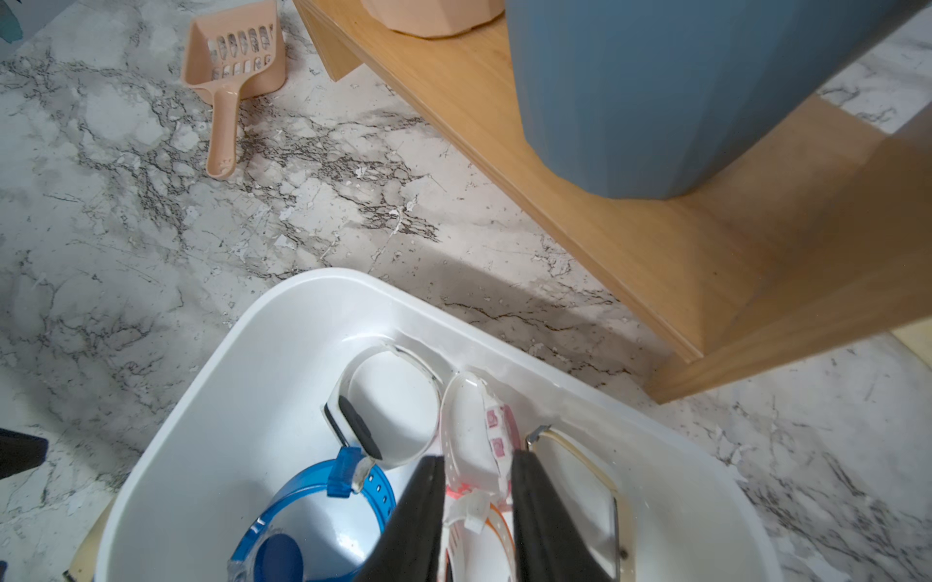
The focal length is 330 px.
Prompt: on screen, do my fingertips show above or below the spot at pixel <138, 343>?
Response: In the photo, the fingertips are below the spot at pixel <138, 343>.

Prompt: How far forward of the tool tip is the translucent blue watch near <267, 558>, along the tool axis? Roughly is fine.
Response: Ignoring sideways offset, the translucent blue watch near <267, 558> is ahead of the fingertips along the gripper's axis by 2 centimeters.

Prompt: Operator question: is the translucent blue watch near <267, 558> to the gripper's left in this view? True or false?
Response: True.

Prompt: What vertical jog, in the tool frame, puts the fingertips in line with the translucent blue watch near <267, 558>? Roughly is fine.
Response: The up/down offset of the translucent blue watch near <267, 558> from the tool axis, in the gripper frame, is 9 centimeters down.

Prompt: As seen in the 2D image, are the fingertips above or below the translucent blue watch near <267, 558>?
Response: In the 2D image, the fingertips are above the translucent blue watch near <267, 558>.

